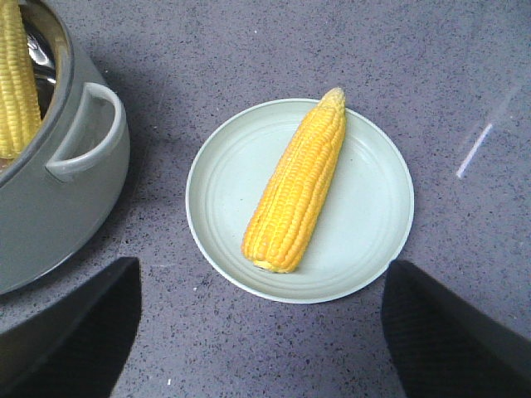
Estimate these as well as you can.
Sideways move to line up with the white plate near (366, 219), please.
right 91 mm
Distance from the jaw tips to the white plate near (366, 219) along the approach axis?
226 mm
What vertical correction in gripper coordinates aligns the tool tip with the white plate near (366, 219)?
down 87 mm
